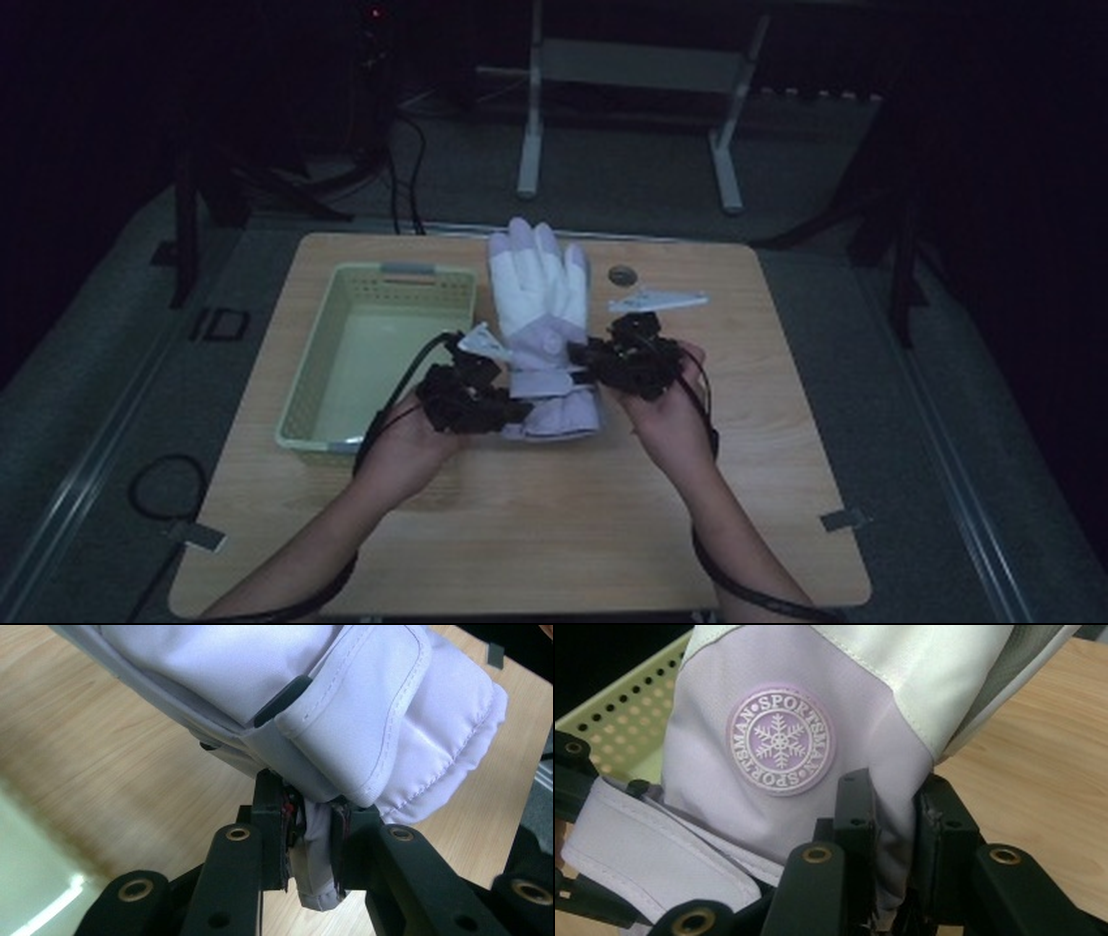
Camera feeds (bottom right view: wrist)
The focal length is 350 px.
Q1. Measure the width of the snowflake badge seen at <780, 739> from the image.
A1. about 28 millimetres

